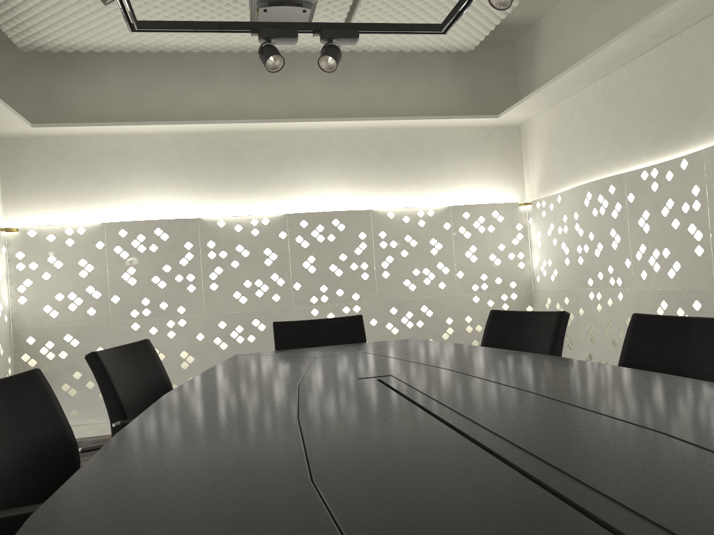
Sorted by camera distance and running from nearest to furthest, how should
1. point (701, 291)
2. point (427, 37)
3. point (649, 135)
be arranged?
point (701, 291) < point (649, 135) < point (427, 37)

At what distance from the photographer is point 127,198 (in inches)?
166

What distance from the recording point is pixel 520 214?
4.60 meters

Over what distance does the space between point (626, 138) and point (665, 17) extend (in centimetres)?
81

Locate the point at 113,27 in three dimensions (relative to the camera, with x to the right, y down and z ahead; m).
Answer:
(-1.43, -1.41, 3.62)

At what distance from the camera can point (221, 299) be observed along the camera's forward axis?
4.16 m

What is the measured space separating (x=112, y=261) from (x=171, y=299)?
0.45m

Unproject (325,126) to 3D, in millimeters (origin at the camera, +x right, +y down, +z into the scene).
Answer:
(-220, -1001, 4386)

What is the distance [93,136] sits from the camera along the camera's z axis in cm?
418

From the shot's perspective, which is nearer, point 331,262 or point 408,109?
point 331,262

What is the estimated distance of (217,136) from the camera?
14.2ft

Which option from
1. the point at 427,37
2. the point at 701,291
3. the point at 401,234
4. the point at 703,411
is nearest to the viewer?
the point at 703,411

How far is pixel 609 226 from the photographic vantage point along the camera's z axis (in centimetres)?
362

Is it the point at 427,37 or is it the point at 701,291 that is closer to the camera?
the point at 701,291

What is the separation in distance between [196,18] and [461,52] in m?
2.07

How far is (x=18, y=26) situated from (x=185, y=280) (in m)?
1.76

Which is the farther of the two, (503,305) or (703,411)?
(503,305)

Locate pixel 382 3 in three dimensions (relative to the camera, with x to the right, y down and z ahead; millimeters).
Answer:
(146, -1518, 3558)

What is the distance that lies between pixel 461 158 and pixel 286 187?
1339 millimetres

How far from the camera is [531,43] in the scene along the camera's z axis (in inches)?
178

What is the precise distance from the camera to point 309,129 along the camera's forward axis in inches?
175

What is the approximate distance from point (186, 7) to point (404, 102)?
5.79 ft

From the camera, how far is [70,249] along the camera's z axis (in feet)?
13.2
